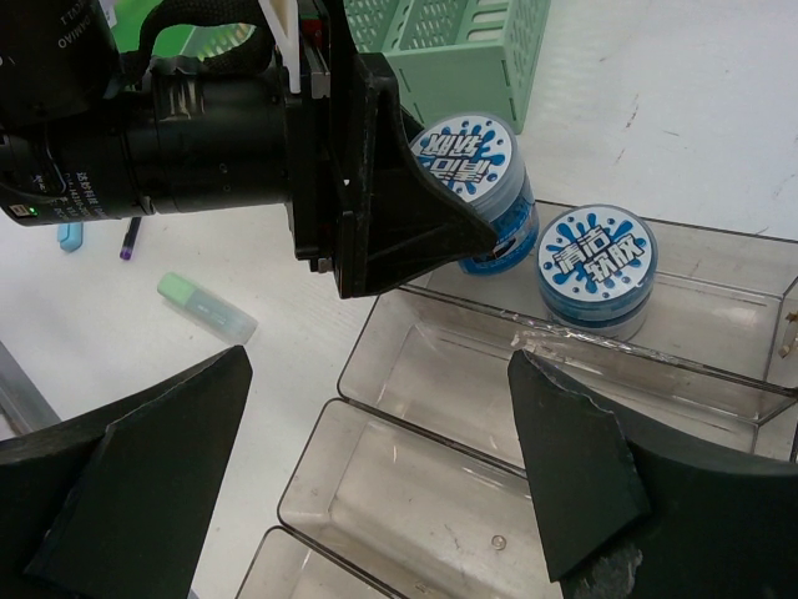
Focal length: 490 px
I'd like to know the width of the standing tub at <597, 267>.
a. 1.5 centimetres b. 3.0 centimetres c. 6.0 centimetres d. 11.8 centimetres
c
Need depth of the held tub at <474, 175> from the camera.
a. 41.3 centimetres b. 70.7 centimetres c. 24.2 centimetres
c
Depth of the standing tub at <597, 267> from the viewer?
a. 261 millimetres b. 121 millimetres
a
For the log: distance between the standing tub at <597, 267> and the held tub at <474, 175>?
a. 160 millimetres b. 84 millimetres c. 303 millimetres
b
